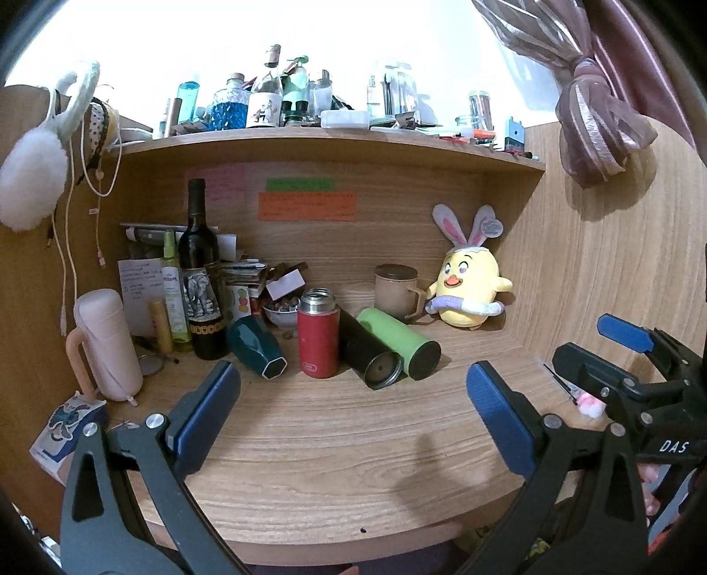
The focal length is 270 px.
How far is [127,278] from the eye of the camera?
36.4cm

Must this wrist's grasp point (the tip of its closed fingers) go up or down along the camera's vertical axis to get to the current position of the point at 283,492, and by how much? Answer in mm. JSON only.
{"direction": "down", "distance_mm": 166}

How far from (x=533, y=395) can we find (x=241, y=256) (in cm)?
60.0

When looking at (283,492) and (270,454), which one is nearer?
(283,492)

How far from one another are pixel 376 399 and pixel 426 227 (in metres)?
0.422

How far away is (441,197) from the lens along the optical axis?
0.602m

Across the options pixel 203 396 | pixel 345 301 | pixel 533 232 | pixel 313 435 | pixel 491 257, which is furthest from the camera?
pixel 345 301

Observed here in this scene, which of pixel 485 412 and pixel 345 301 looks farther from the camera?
pixel 345 301

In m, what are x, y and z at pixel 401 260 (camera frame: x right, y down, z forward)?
(0.112, -0.061, 0.634)

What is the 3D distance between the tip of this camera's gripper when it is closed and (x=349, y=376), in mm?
297

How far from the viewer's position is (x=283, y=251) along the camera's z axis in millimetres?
578

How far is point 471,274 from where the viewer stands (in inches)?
20.57

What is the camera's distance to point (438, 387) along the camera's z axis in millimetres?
380

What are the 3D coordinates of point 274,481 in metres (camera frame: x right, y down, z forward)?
(-0.080, 0.197, 0.215)

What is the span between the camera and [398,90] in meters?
0.469

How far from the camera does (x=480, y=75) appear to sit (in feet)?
1.731

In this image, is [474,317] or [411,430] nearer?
[411,430]

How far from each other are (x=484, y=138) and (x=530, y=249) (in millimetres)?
239

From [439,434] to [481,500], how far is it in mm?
109

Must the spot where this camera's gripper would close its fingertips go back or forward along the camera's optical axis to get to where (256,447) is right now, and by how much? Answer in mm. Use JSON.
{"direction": "forward", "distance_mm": 125}

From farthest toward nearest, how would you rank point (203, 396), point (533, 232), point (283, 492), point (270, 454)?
1. point (533, 232)
2. point (270, 454)
3. point (283, 492)
4. point (203, 396)

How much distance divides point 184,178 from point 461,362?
67.9 cm

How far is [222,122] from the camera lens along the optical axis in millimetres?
317

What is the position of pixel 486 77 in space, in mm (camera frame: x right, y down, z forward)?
(377, -594, 530)

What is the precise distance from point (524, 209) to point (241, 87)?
0.574 metres

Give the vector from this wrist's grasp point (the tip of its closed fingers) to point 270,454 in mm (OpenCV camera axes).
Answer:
(-92, 151, 118)

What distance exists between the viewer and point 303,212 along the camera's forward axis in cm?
56.1
